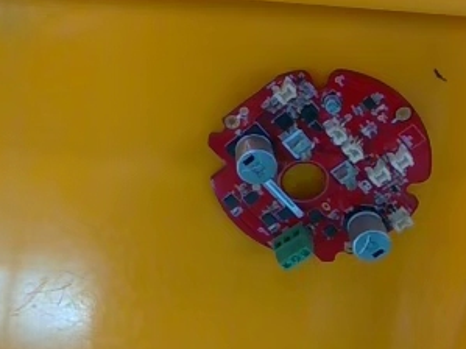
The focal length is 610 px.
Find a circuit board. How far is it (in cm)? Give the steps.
Position in the image: (365, 142)
Edges: (222, 203), (420, 119)
Size in pixels = sqrt((420 - 222)**2 + (203 - 119)**2) = 215 px
Physical size ~ 9.0 cm
Distance from the camera = focal length * physical size / size in pixels = 610 * 9.0 / 215 = 25.5 cm
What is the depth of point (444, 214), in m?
0.284
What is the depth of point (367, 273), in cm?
29.2
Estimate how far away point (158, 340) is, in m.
0.301
